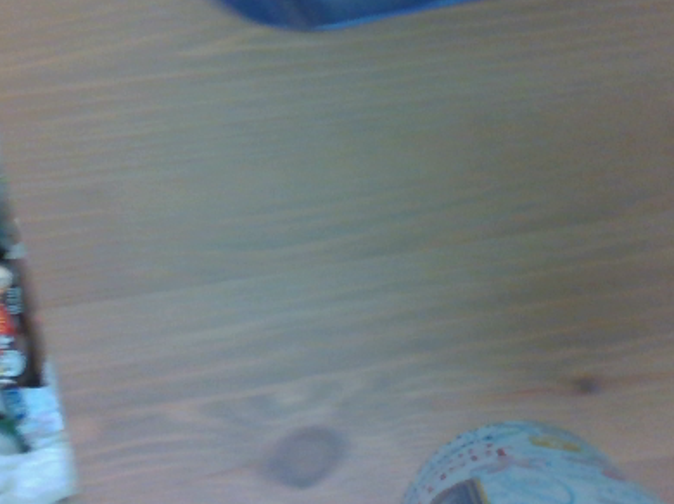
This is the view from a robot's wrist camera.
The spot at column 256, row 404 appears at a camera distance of 15.7in.
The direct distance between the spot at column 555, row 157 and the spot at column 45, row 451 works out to 23.2in.
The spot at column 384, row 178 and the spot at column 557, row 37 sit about 3.3in from each other.
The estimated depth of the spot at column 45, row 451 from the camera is 33.5in.
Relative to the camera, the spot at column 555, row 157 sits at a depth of 15.3in.
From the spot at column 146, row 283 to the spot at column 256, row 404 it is 2.4in.
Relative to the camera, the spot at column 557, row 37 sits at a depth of 15.3in.
